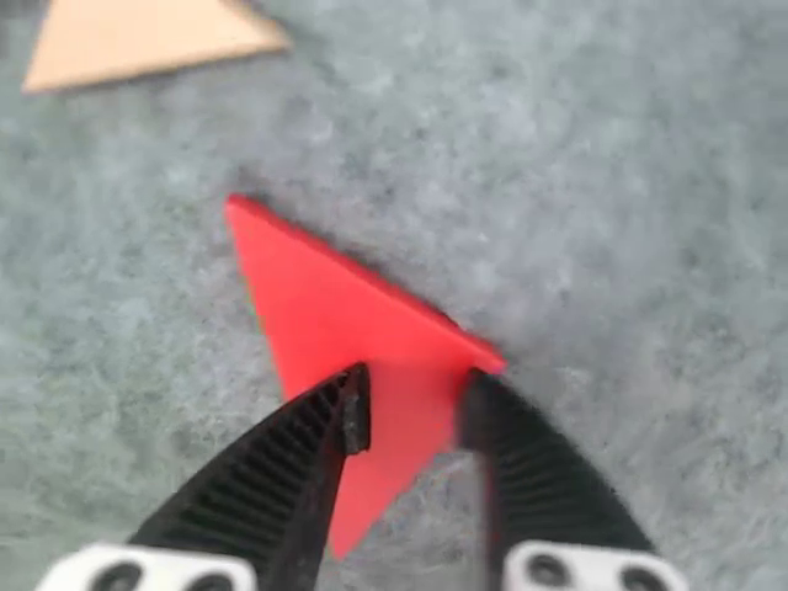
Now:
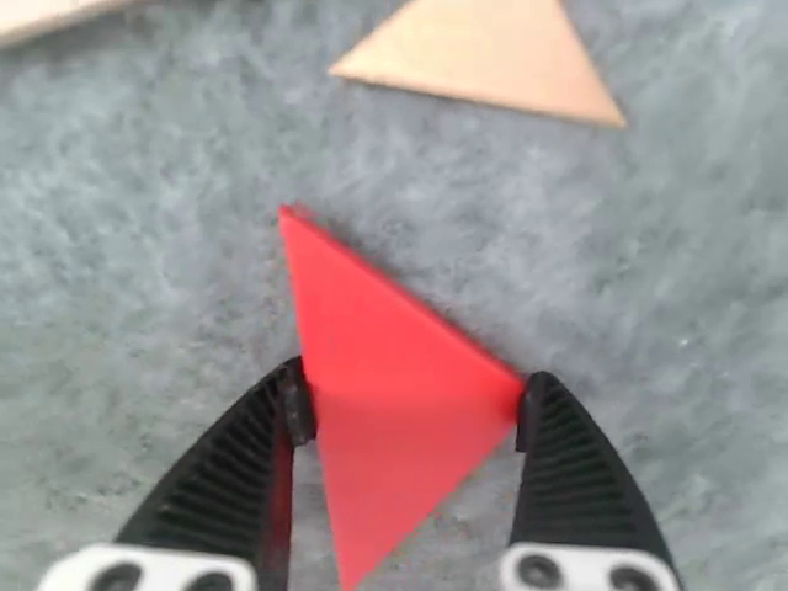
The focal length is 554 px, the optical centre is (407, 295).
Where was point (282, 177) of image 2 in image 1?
[46, 205]
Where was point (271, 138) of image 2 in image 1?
[18, 171]
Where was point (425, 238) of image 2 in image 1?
[209, 220]
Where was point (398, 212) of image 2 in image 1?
[170, 202]
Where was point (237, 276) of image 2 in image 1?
[53, 313]
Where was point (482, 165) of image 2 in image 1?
[225, 129]
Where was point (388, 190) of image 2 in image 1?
[149, 184]
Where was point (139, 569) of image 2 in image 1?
on the gripper
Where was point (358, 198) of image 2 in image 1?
[126, 201]
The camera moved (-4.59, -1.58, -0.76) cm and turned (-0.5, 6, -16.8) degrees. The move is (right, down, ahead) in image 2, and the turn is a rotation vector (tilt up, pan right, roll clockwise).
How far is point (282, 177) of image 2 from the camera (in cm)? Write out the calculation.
Same point in image 1: (46, 205)
Lens distortion: small
Corrected for the turn = (46, 205) rotated by (0.5, -6, 16.8) degrees = (4, 76)
Parallax in x = 4 - 282 = -278 px
Pixels from centre = 4 - 407 = -403 px
Depth = (focal length · move right - pixels from centre · move ahead) / parallax = (554 · (-4.59) - (-403) · (-0.76)) / (-278) = (-2542.86 - 306.28) / (-278) = -2849.14 / (-278) = 10.2 cm
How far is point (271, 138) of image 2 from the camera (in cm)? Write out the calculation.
Same point in image 1: (18, 171)
Lens distortion: small
Corrected for the turn = (18, 171) rotated by (0.5, -6, 16.8) degrees = (-17, 31)
Parallax in x = -17 - 271 = -288 px
Pixels from centre = -17 - 407 = -424 px
Depth = (focal length · move right - pixels from centre · move ahead) / parallax = (554 · (-4.59) - (-424) · (-0.76)) / (-288) = (-2542.86 - 322.24) / (-288) = -2865.1 / (-288) = 9.9 cm
